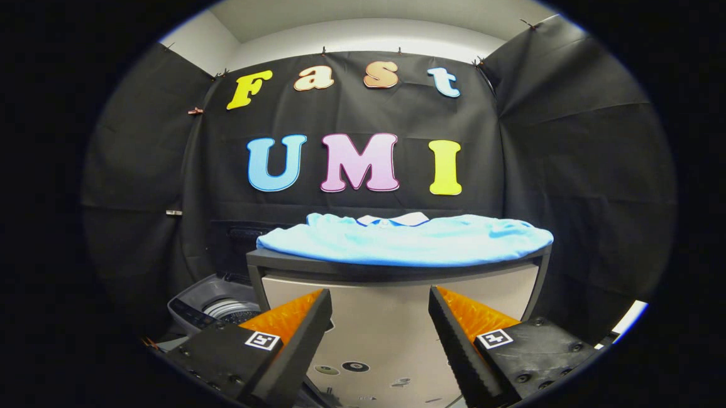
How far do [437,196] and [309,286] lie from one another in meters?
0.833

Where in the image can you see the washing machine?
(217,308)

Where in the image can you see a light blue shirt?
(408, 238)

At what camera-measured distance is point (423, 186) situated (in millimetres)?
933

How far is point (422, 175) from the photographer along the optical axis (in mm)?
935

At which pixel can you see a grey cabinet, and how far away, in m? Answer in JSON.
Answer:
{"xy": [390, 324], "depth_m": 0.223}

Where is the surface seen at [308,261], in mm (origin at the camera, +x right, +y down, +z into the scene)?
(-64, 76, 225)

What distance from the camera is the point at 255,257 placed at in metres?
0.227

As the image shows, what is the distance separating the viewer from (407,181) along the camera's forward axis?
36.88 inches

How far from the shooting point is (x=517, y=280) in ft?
0.696

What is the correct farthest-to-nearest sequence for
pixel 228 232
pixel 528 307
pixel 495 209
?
pixel 495 209
pixel 228 232
pixel 528 307

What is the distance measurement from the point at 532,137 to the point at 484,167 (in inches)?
12.71

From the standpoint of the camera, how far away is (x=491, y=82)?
865 millimetres

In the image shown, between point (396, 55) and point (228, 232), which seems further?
point (396, 55)

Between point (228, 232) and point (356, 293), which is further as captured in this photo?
point (228, 232)

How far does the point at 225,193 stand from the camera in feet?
3.035

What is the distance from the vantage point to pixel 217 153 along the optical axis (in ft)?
3.053

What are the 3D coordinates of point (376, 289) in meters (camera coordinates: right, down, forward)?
(0.014, 0.114, 0.221)

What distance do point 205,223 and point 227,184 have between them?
30.7 centimetres

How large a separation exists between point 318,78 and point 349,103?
0.296m
